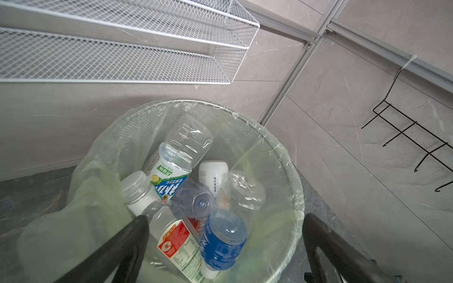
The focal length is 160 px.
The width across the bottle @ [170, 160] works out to 64 mm.
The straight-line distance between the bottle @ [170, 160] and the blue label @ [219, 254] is 142 mm.
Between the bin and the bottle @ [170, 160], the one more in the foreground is the bin.
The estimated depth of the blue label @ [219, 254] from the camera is 216 mm.
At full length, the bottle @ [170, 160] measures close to 126 mm.
